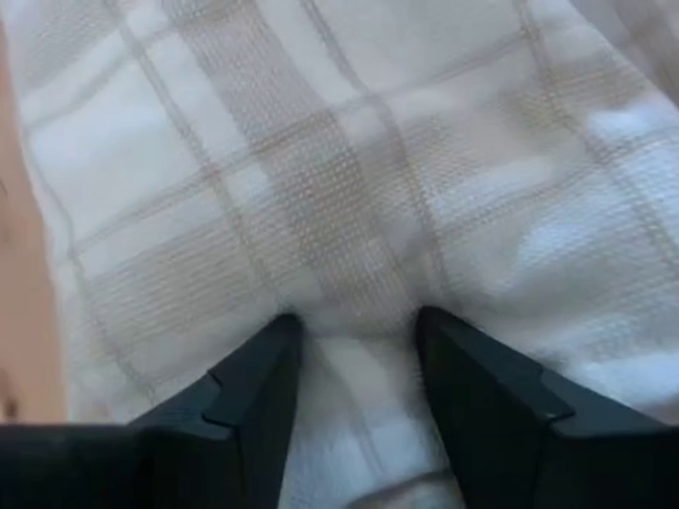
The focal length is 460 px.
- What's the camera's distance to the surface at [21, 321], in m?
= 0.145
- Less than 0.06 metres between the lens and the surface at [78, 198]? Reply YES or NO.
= NO
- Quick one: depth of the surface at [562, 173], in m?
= 0.106
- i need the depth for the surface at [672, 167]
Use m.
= 0.106
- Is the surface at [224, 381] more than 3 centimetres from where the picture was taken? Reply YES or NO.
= YES
